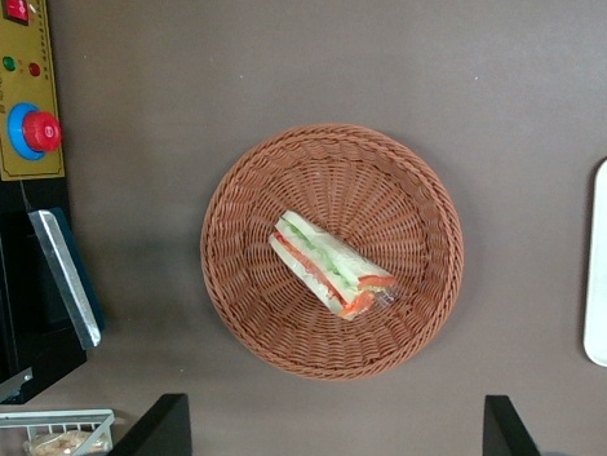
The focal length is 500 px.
(1) Along the approach axis only, how far from the fingertips to the sandwich at (331, 265), in centimetres?
Solution: That'd be 34.9 centimetres.
(2) Sideways adjustment for the sandwich at (331, 265), in centimetres?
Solution: Probably 3.4 centimetres to the left.
